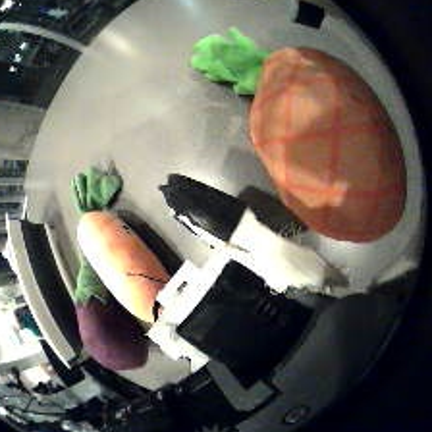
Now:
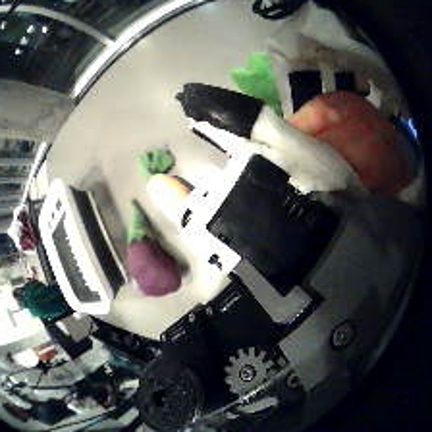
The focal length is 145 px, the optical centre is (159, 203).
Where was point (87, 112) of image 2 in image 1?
[48, 129]
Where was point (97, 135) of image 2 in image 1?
[53, 155]
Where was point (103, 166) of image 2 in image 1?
[58, 195]
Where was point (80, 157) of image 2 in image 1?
[43, 181]
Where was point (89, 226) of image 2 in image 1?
[43, 270]
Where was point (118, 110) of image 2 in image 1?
[69, 121]
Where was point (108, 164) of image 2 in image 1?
[62, 191]
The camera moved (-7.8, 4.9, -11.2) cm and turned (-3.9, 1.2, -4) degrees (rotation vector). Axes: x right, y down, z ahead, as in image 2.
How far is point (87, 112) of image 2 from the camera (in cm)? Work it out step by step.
Same point in image 1: (48, 129)
Lens distortion: too large to triangulate
Depth by eye ≈ 44.7 cm
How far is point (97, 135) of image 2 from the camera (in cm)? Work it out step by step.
Same point in image 1: (53, 155)
Lens distortion: too large to triangulate
Depth by eye ≈ 42.0 cm
